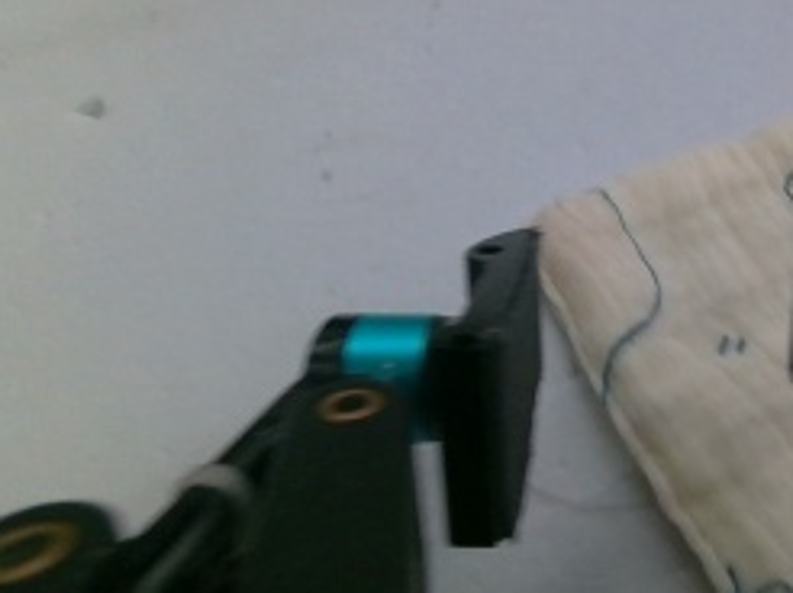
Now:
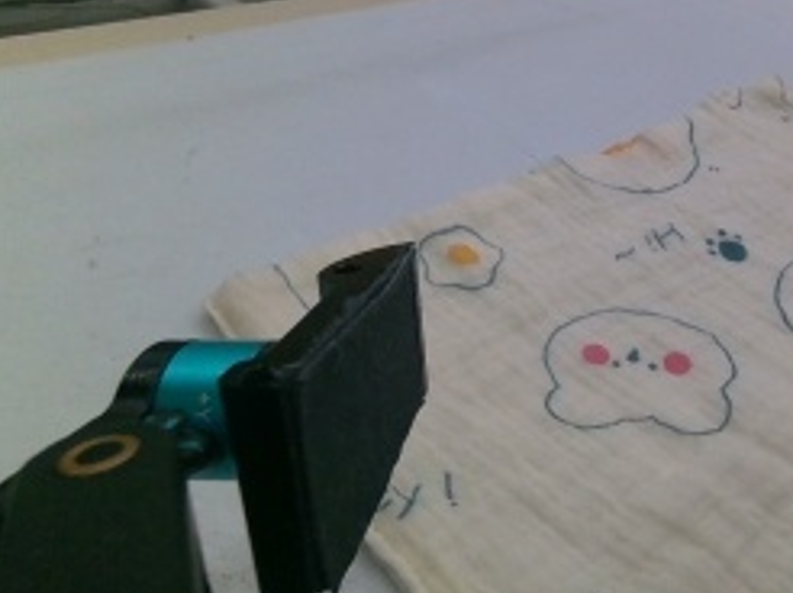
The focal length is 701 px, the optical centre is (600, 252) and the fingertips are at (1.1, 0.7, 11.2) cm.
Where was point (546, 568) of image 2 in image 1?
out of view
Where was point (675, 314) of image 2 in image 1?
out of view
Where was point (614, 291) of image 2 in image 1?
out of view
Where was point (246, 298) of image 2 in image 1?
[571, 240]
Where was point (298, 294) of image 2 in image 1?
[634, 239]
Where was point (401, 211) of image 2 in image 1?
[752, 118]
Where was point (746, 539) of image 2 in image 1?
out of view
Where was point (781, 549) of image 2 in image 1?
out of view
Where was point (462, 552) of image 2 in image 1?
out of view
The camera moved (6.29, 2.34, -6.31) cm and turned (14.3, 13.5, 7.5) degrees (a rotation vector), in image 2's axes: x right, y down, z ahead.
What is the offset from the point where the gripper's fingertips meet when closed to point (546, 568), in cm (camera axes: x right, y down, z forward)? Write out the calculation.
Same point in image 1: out of view, so can't triangulate
Estimated depth ≈ 15.1 cm
Right of the camera = (x - centre x) × depth / focal length = (546 - 600) × 15.1 / 701 = -1.2 cm
Down from the camera = (y - centre y) × depth / focal length = (568 - 252) × 15.1 / 701 = 6.8 cm
From the fingertips = (right, down, depth) - fingertips = (-1.2, 6.8, 15.1) - (1.1, 0.7, 11.2) = (-2.3, 6.1, 3.9) cm
Between the fingers? no
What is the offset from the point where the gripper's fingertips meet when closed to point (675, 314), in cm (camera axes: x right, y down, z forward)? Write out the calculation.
Same point in image 1: out of view, so can't triangulate
Estimated depth ≈ 22.1 cm
Right of the camera = (x - centre x) × depth / focal length = (675 - 600) × 22.1 / 701 = 2.4 cm
Down from the camera = (y - centre y) × depth / focal length = (314 - 252) × 22.1 / 701 = 2.0 cm
From the fingertips = (right, down, depth) - fingertips = (2.4, 2.0, 22.1) - (1.1, 0.7, 11.2) = (1.3, 1.3, 10.9) cm
Between the fingers? no
